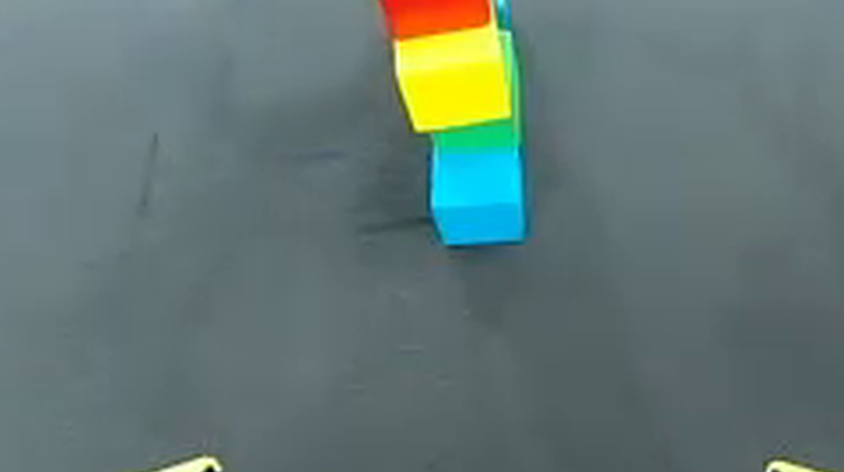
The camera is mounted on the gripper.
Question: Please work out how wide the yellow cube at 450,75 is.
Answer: Probably around 30mm.

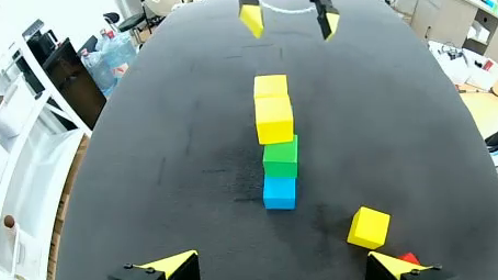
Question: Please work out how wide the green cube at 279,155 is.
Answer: Probably around 30mm.

